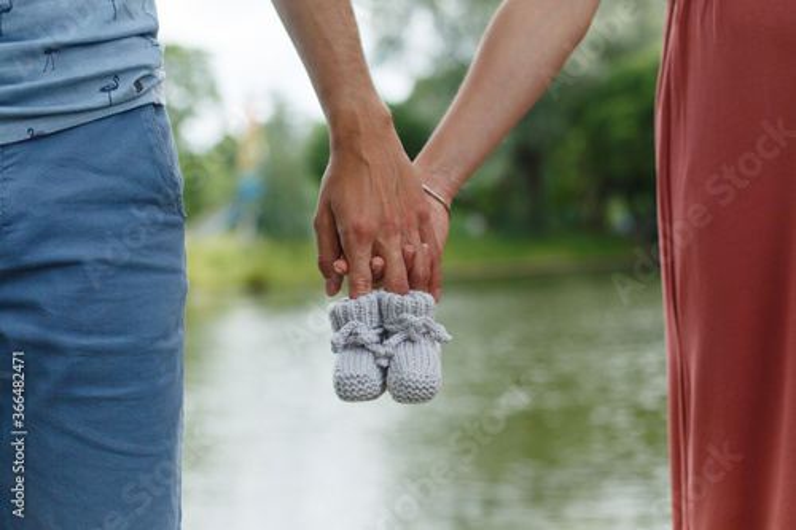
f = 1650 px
In this picture, how far from the camera is the pair of gray booties?
1) 9.1 feet
2) 17.3 feet
3) 4.8 feet
Answer: 3
I want to know how far point (343, 247) is from the camera.
1) 28.0 feet
2) 15.6 feet
3) 8.7 feet
4) 4.8 feet
Answer: 4
Next, the distance between the pair of gray booties at (387, 347) and point (363, 284).
1) 0.3 feet
2) 0.1 feet
3) 0.2 feet
Answer: 3
How far away does point (363, 284) sit from the point where this was shot?
1) 4.8 feet
2) 7.5 feet
Answer: 1
Tell me how far into the scene point (89, 8) sits, measured from the camera.
1) 1.8 feet
2) 2.8 feet
3) 4.3 feet
4) 6.6 feet
Answer: 3
